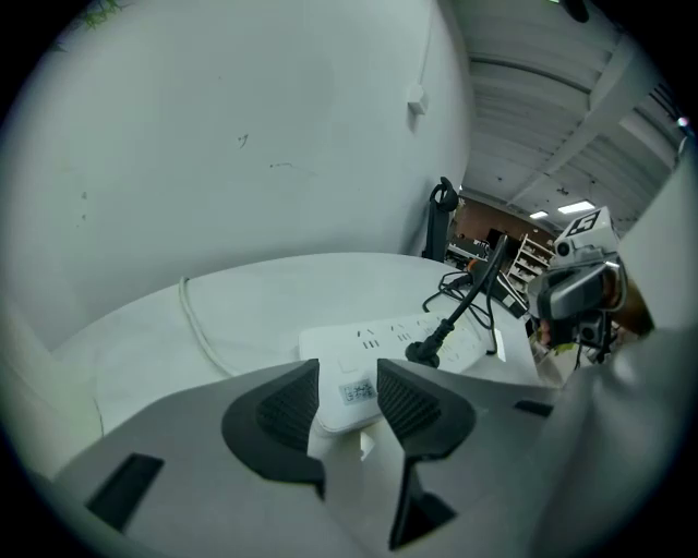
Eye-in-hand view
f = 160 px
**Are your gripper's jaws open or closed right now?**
Open

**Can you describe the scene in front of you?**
I'm looking over a white surface with a white power strip on it, with a black plug and black cords near the strip and a pale cord off to the left. A white wall rises behind the surface. On the right, a hand holds another device, with shelves and ceiling lights in the room beyond.

**please estimate depth for the plug at pixel (422, 351)
A rough figure will do. Reply in plain English.**
The z-distance from the camera to the plug at pixel (422, 351) is 13 centimetres.

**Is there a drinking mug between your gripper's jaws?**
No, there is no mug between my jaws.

